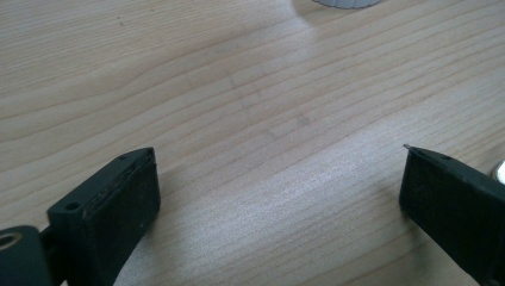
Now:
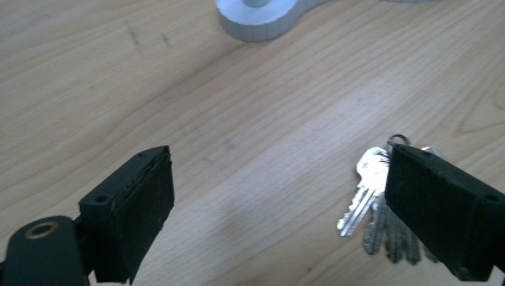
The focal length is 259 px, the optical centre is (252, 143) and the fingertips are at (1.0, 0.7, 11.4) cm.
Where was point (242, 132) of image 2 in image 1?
[321, 106]
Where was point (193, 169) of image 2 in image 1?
[248, 143]
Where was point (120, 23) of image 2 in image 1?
out of view
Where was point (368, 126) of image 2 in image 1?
[497, 125]
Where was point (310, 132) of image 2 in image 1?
[416, 120]
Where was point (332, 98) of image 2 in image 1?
[443, 83]
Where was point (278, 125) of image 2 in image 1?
[370, 105]
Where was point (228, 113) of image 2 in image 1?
[301, 80]
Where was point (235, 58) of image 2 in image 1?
[311, 21]
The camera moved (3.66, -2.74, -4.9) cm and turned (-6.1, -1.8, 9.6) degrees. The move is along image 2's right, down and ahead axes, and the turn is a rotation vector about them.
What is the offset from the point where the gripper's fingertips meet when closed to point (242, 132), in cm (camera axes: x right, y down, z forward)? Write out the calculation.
Match in image 1: (321, 106)
Lens distortion: small
Corrected for the turn = (321, 106) rotated by (6.1, 1.8, -9.6) degrees = (322, 65)
Parallax in x = 322 - 242 = 80 px
Pixels from centre = 322 - 252 = 70 px
Depth = (focal length * move right - pixels from centre * move ahead) / parallax = (259 * 3.66 - 70 * (-4.9)) / 80 = (947.94 - (-343)) / 80 = 1290.94 / 80 = 16.1 cm
Right of the camera = (x - centre x) * depth / focal length = (242 - 252) * 16.1 / 259 = -0.6 cm
Down from the camera = (y - centre y) * depth / focal length = (132 - 143) * 16.1 / 259 = -0.7 cm
Offset = (right, down, depth) - fingertips = (-0.6, -0.7, 16.1) - (1.0, 0.7, 11.4) = (-1.6, -1.4, 4.7) cm
Between the fingers? no
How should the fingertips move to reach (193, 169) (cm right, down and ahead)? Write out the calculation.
Match in image 1: (248, 143)
Lens distortion: small
Corrected for the turn = (248, 143) rotated by (6.1, 1.8, -9.6) degrees = (254, 115)
Parallax in x = 254 - 193 = 61 px
Pixels from centre = 254 - 252 = 2 px
Depth = (focal length * move right - pixels from centre * move ahead) / parallax = (259 * 3.66 - 2 * (-4.9)) / 61 = (947.94 - (-9.8)) / 61 = 957.74 / 61 = 15.7 cm
Right of the camera = (x - centre x) * depth / focal length = (193 - 252) * 15.7 / 259 = -3.6 cm
Down from the camera = (y - centre y) * depth / focal length = (169 - 143) * 15.7 / 259 = 1.6 cm
Offset = (right, down, depth) - fingertips = (-3.6, 1.6, 15.7) - (1.0, 0.7, 11.4) = (-4.6, 0.9, 4.3) cm
Between the fingers? no
